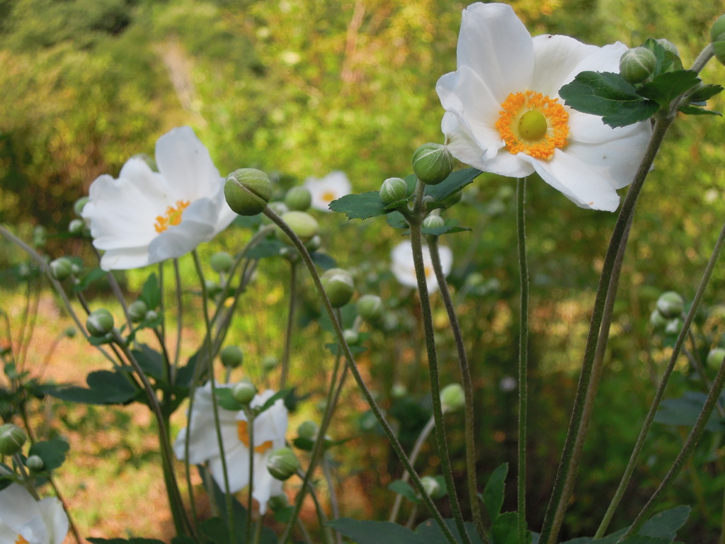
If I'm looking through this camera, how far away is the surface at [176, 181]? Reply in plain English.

Its depth is about 345 millimeters.

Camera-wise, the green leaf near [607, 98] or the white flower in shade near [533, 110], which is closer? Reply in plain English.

The green leaf, I think.

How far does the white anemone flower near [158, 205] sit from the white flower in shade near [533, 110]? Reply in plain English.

175 millimeters

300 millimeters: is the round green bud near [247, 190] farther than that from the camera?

No.

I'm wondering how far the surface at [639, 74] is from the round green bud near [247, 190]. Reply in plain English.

~111 millimeters

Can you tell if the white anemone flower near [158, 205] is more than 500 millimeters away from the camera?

No.

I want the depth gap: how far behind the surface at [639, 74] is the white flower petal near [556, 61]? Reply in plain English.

48 millimeters, approximately.

